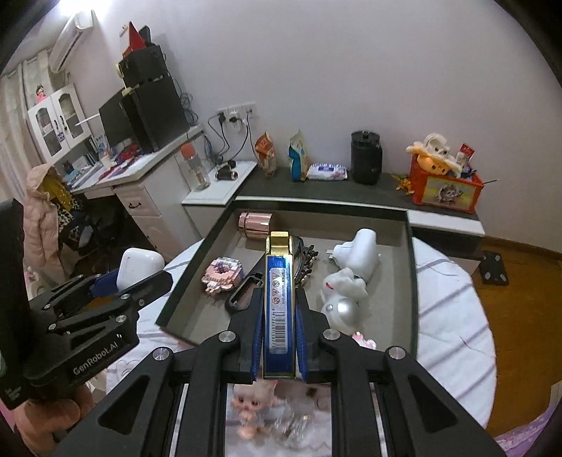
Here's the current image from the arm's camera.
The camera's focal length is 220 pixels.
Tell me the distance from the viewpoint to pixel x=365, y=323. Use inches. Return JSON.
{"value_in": 8.9}
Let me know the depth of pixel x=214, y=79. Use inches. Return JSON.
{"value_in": 34.3}
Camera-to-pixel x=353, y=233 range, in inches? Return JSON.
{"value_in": 12.4}
